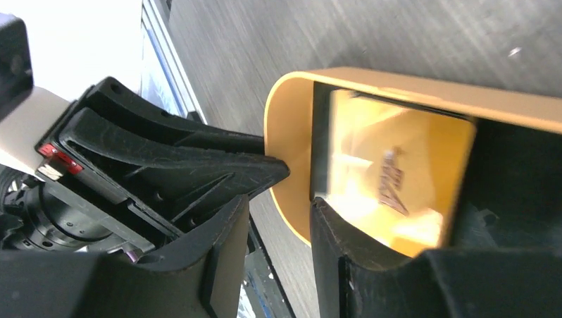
Work out whether pixel (94, 172) or pixel (280, 254) is the more distant one. -> Pixel (280, 254)
What's the as-the-crow-flies distance from pixel (404, 68) to pixel (282, 108)? Report lengths in cm. -> 7.3 cm
Which is closer to where the photo was taken from, pixel (406, 120) or pixel (282, 108)? -> Pixel (406, 120)
